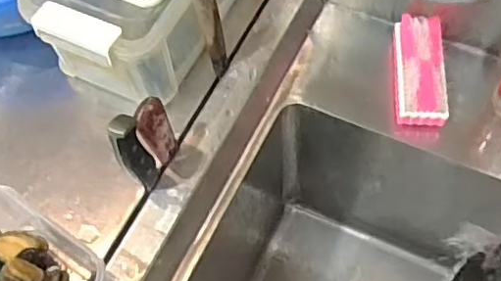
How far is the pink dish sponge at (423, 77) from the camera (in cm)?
66.9
